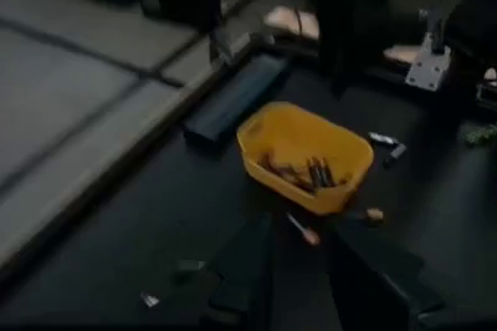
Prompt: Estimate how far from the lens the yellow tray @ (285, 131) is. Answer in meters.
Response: 0.562m.

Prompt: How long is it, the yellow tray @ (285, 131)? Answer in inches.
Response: Somewhere around 6.4in.

